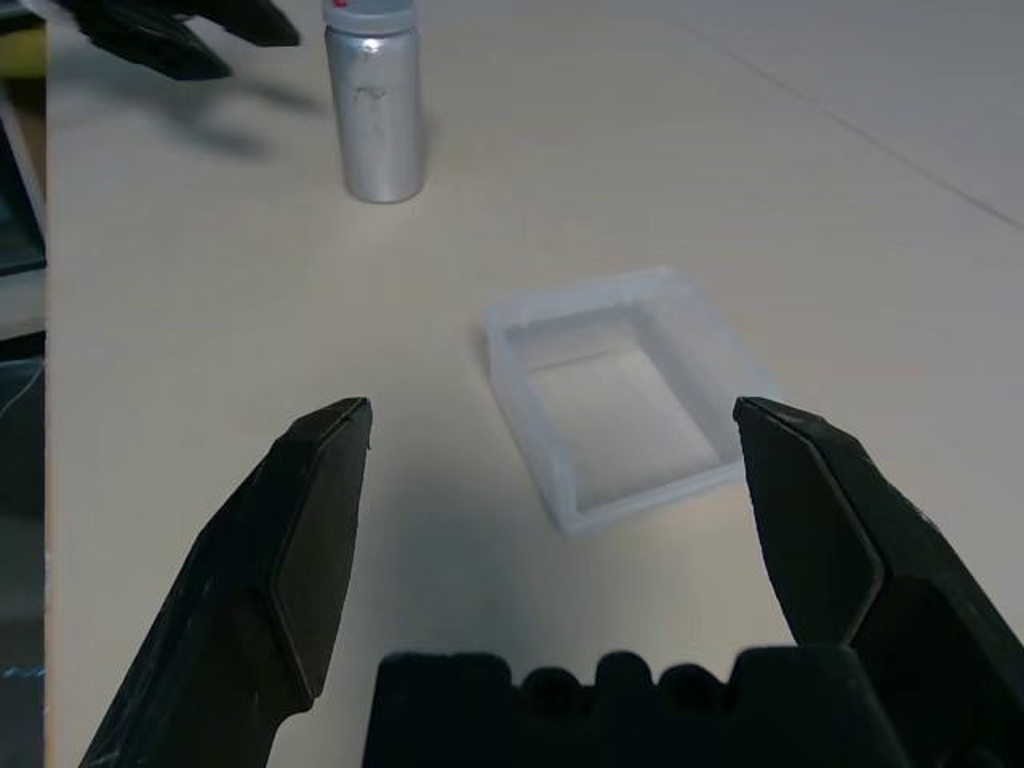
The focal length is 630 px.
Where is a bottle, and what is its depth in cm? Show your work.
Location: (376, 108)
Endpoints: (335, 104), (421, 96)
Size in the image = sqrt((421 - 335)^2 + (104 - 96)^2) = 86 px
True size: about 5.1 cm
Distance = focal length * true size / size in the image = 630 * 5.1 / 86 = 37.4 cm
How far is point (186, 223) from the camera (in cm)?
37.4
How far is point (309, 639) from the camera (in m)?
0.09
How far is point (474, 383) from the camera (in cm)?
29.9
